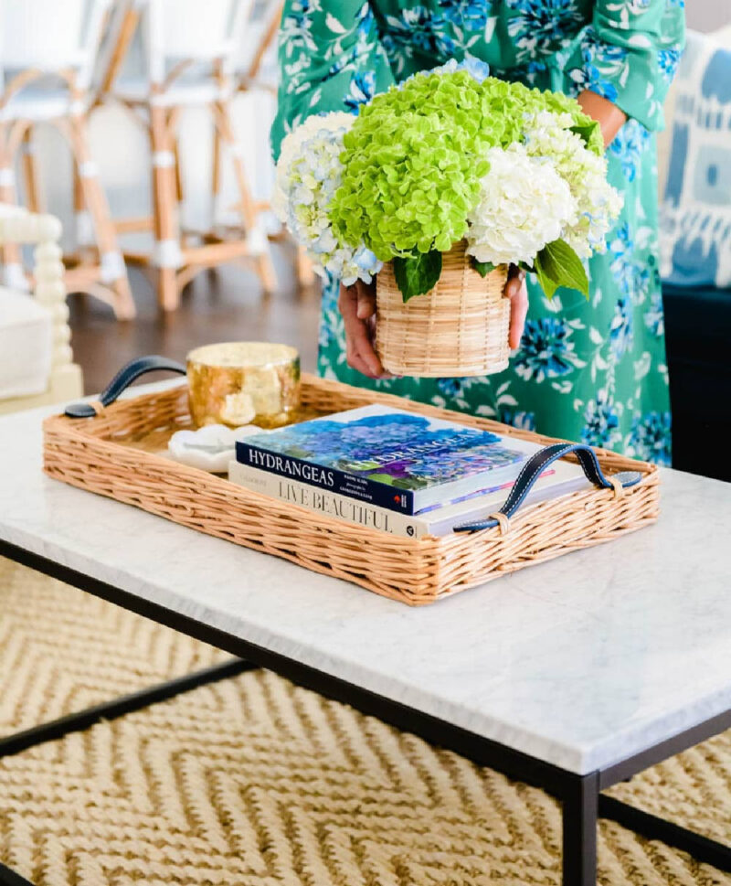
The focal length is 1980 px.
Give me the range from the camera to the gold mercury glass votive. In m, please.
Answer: around 2.28 m
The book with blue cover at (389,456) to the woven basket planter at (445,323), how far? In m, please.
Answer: around 0.15 m
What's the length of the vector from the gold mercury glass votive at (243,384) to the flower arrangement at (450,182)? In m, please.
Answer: around 0.47 m
